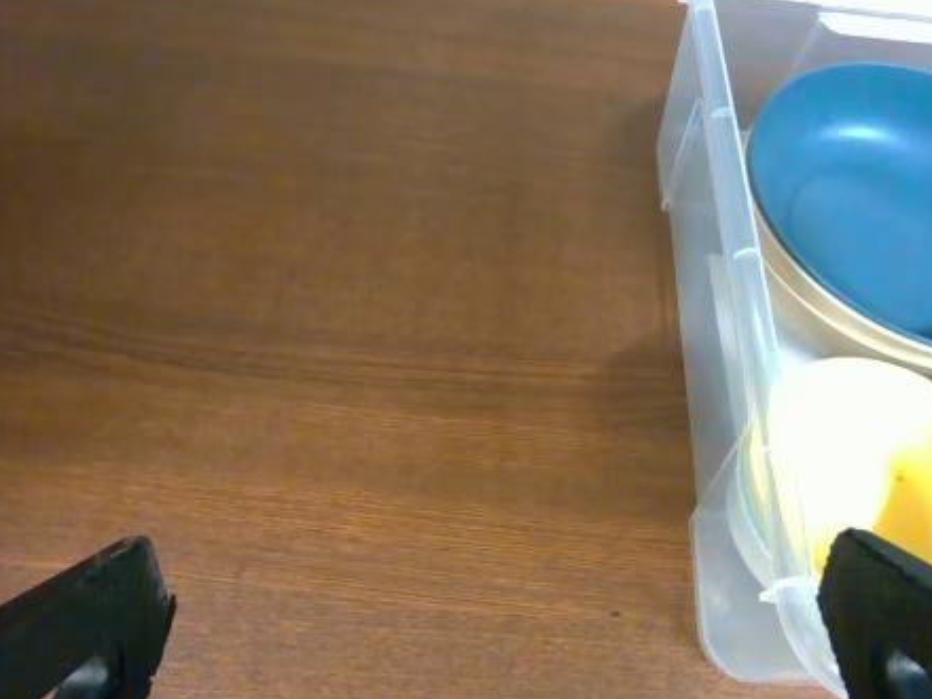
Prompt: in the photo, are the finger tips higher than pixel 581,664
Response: Yes.

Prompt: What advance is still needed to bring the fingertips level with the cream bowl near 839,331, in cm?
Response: 23.7 centimeters.

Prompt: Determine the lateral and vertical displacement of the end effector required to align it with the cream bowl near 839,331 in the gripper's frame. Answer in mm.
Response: Right: 169 millimeters / down: 80 millimeters.

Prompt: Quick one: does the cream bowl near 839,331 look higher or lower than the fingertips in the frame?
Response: Higher.

